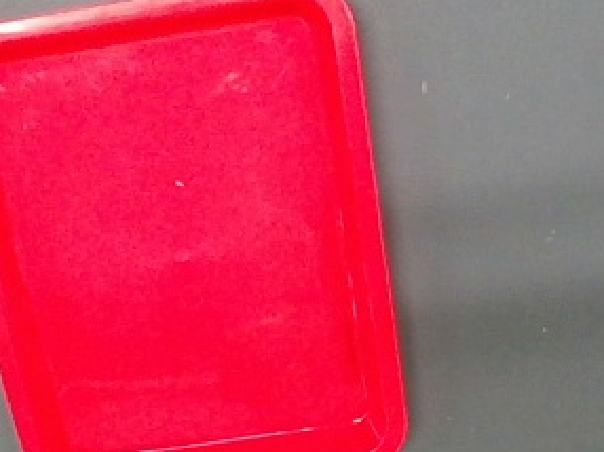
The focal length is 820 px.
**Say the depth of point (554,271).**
55.6 centimetres

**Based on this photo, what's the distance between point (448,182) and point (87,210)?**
23.8 centimetres

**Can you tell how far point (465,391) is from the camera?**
57.8 centimetres

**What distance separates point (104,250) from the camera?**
54.4 centimetres

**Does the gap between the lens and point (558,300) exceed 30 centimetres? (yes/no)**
Yes

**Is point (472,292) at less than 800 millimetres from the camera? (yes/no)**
Yes

